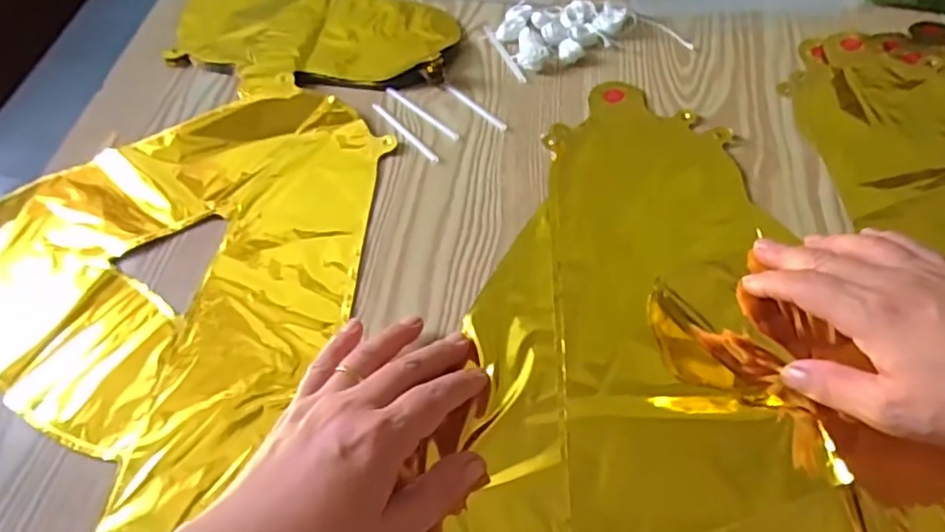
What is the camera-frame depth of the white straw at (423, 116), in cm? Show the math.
Edge pixels: (387, 88), (458, 139)
Actual size across the line of sight ~ 6.7 cm
Size in pixels = sqrt((458 - 387)**2 + (139 - 88)**2) = 87 px
Focal length ~ 630 px
Depth = focal length * actual size / size in pixels = 630 * 6.7 / 87 = 48.5 cm
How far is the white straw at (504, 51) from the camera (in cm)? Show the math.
Edge pixels: (484, 25), (525, 83)
Actual size across the line of sight ~ 5.8 cm
Size in pixels = sqrt((525 - 484)**2 + (83 - 25)**2) = 71 px
Depth = focal length * actual size / size in pixels = 630 * 5.8 / 71 = 51.5 cm
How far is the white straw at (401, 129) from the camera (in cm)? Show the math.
Edge pixels: (372, 104), (438, 162)
Actual size across the line of sight ~ 6.6 cm
Size in pixels = sqrt((438 - 372)**2 + (162 - 104)**2) = 88 px
Depth = focal length * actual size / size in pixels = 630 * 6.6 / 88 = 47.2 cm
